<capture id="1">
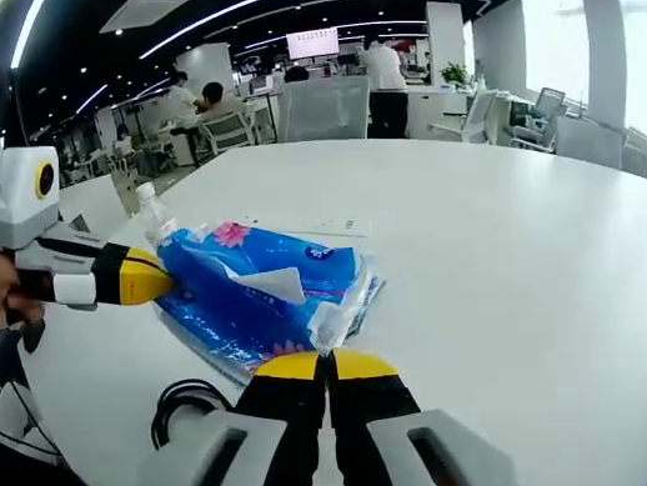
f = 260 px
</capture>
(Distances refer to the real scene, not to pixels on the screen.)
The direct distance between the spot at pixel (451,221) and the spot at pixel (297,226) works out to 30cm.
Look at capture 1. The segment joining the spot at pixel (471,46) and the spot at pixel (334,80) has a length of 483cm.
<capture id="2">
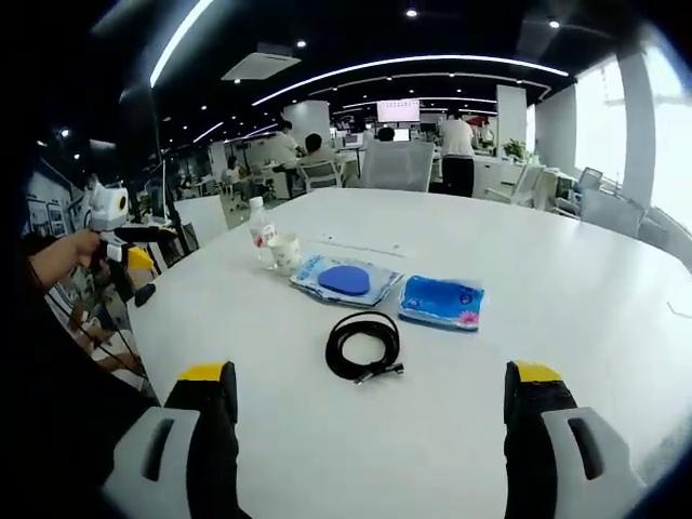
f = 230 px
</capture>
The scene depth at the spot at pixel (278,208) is 105cm.
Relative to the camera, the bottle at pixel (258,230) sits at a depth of 49cm.
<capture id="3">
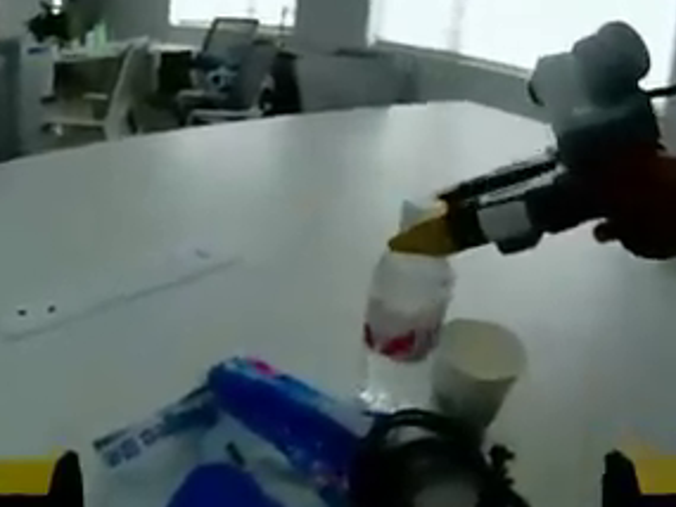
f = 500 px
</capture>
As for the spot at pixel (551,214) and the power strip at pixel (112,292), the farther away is the power strip at pixel (112,292).
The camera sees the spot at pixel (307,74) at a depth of 202cm.
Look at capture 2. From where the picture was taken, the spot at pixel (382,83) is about 434cm away.
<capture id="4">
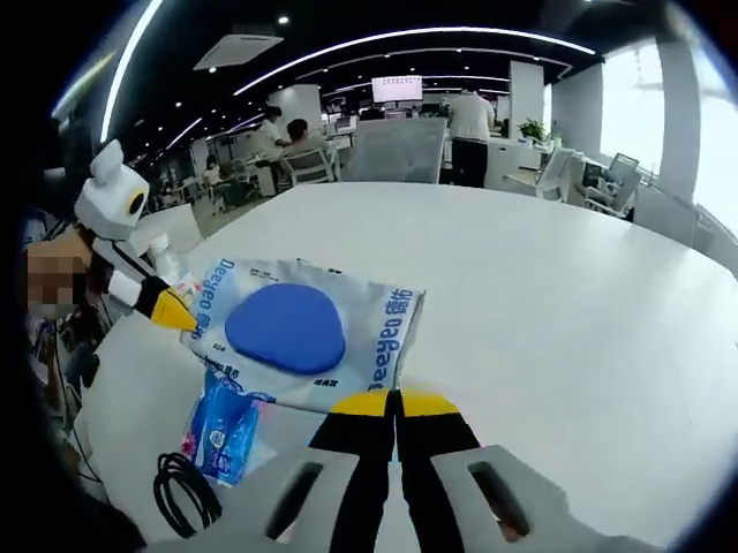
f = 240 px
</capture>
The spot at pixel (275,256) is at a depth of 49cm.
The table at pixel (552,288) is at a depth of 34cm.
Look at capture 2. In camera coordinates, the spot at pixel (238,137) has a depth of 476cm.
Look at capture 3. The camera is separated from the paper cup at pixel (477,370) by 36cm.
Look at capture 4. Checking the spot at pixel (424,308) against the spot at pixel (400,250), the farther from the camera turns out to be the spot at pixel (400,250).
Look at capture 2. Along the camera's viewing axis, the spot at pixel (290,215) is 92cm out.
